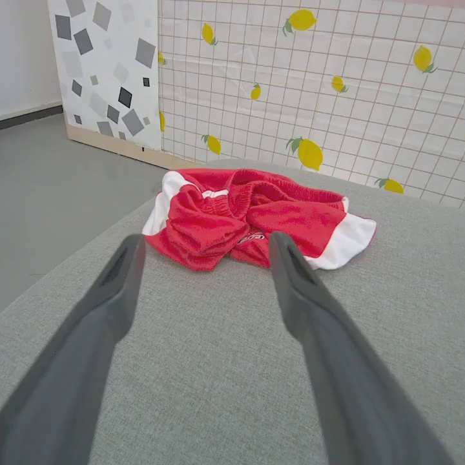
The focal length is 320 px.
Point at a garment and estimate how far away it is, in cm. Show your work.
Pixel: (219, 210)
Opposite edges: (147, 219), (370, 219)
Size in the image = 370 − 147 = 223 px
Physical size ≈ 22.2 cm
Distance = focal length × physical size / size in the image = 320 × 22.2 / 223 = 31.9 cm
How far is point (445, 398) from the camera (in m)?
0.203
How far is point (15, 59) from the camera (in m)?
1.547
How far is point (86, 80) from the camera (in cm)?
127.8
